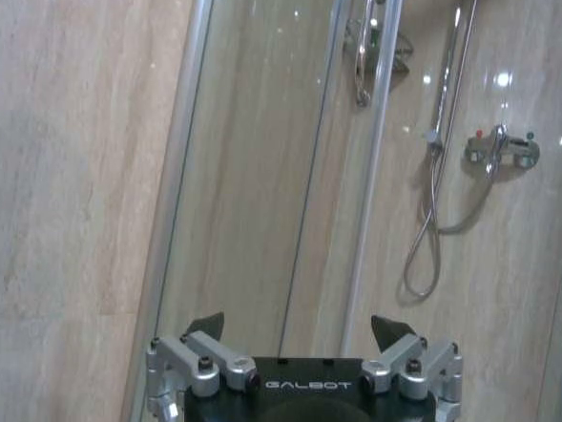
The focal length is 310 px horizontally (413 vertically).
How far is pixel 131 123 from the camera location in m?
0.597

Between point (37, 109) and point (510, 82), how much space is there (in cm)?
123.0

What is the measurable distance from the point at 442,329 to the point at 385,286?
21.1cm

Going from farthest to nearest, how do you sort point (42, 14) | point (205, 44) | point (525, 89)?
point (525, 89)
point (205, 44)
point (42, 14)

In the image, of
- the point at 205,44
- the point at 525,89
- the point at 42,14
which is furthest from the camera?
the point at 525,89

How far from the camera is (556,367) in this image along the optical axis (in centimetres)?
83.8

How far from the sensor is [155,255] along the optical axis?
664 mm

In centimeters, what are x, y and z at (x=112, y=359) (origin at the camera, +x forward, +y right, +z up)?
(62.2, -34.2, -22.5)

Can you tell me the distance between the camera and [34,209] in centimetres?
50.2

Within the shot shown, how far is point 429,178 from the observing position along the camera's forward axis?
1.089 meters

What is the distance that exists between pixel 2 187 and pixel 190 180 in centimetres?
29.8

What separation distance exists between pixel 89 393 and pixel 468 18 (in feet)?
4.502

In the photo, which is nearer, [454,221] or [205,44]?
[205,44]

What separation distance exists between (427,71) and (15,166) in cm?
119.9

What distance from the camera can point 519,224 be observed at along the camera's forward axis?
0.925 m

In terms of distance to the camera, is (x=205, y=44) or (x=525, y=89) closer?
(x=205, y=44)

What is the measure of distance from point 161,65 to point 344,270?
0.469 m

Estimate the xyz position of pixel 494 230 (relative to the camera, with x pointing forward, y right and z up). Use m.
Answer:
(0.958, 0.666, -0.046)

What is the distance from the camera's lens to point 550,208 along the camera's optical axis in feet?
2.915

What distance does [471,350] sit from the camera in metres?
0.951

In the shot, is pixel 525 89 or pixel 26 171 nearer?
pixel 26 171

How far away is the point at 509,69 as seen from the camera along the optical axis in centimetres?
98.9

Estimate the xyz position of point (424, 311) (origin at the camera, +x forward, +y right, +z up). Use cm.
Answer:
(104.8, 48.8, -25.7)
